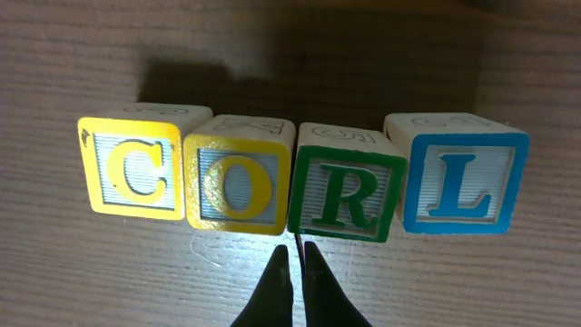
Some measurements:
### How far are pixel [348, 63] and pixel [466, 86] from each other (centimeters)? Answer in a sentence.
The segment joining pixel [348, 63] and pixel [466, 86] has a length of 4.1 centimeters.

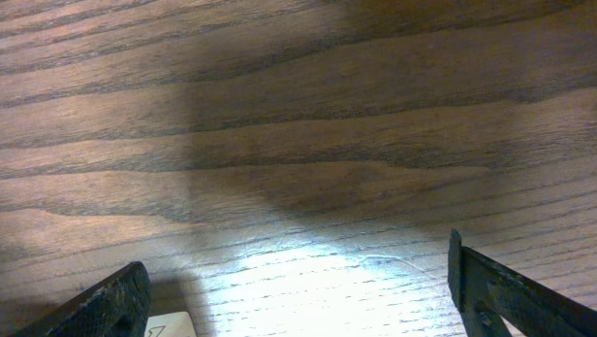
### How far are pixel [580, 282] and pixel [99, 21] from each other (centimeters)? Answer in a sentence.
The segment joining pixel [580, 282] and pixel [99, 21] has a length of 19.4 centimeters.

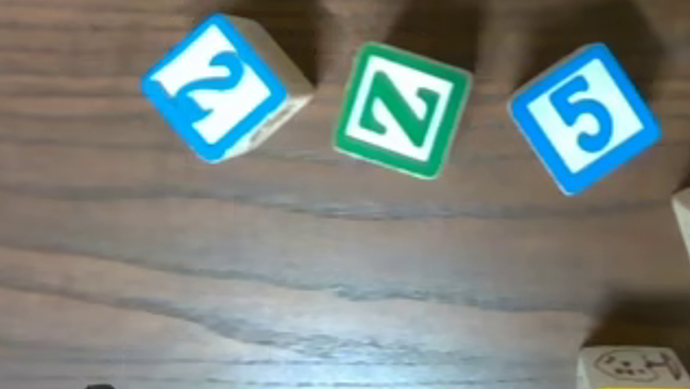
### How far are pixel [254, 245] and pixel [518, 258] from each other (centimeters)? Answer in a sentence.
The segment joining pixel [254, 245] and pixel [518, 258] has a length of 8.4 centimeters.

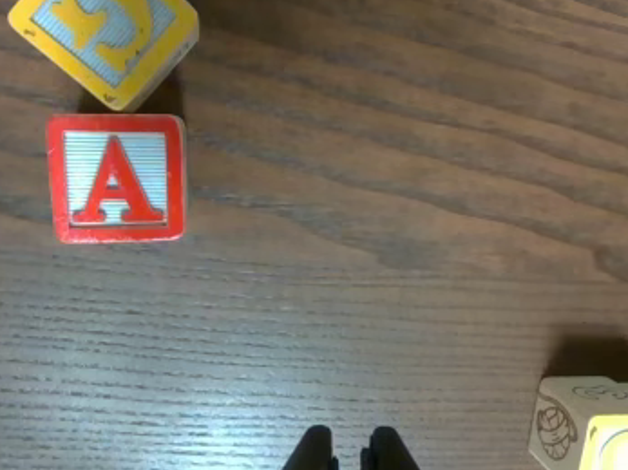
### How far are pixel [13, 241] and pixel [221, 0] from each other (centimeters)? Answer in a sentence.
The segment joining pixel [13, 241] and pixel [221, 0] has a length of 8.9 centimeters.

